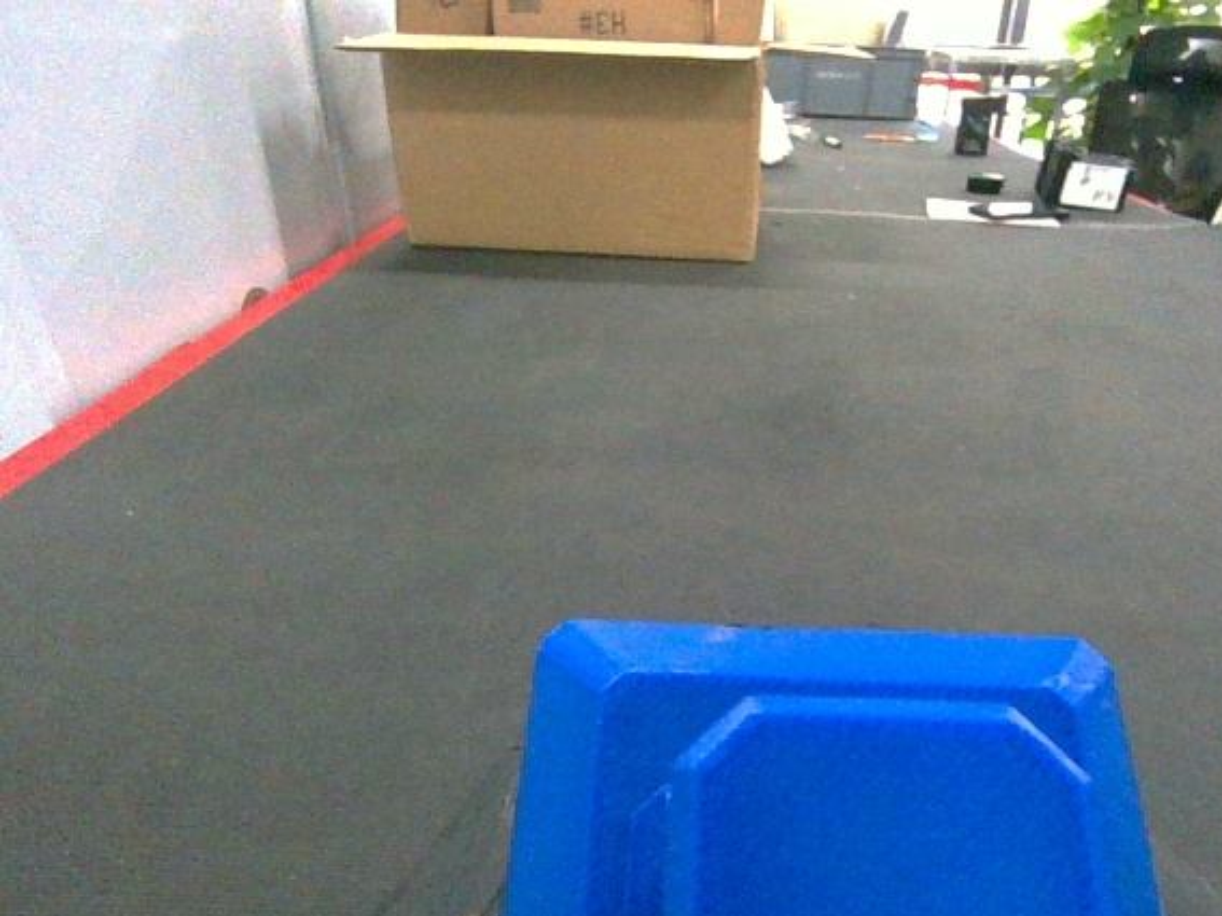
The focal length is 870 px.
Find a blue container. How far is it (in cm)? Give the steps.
Pixel: (787, 830)
Endpoints: (516, 828), (1143, 828)
Span in the image = 1143 - 516 = 627 px
True span ≈ 4.7 cm
Depth = focal length * true span / span in the image = 870 * 4.7 / 627 = 6.5 cm
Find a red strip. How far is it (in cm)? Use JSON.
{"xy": [164, 371], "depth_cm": 78.9}
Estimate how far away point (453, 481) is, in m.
0.607
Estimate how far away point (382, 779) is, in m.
0.375
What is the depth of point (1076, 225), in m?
1.461
